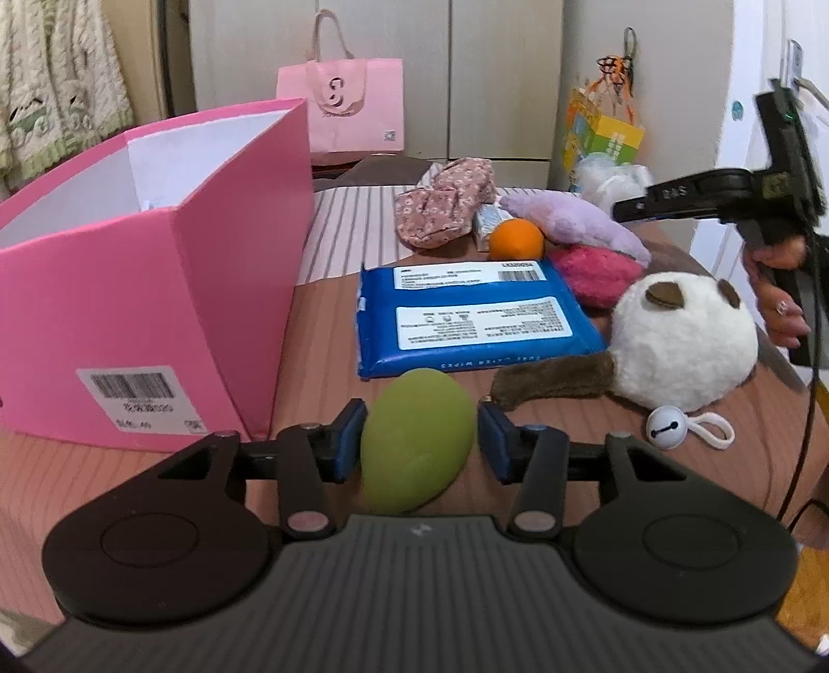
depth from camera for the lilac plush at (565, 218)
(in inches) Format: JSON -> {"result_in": 8.7}
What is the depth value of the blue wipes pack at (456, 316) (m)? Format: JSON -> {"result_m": 0.203}
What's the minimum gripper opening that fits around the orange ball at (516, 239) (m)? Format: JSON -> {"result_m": 0.037}
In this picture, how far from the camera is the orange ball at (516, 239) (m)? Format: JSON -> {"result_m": 0.241}
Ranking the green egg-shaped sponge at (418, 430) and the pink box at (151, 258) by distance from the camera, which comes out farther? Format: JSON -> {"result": "green egg-shaped sponge"}
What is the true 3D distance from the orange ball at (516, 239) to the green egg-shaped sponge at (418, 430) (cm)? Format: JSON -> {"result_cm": 16.0}
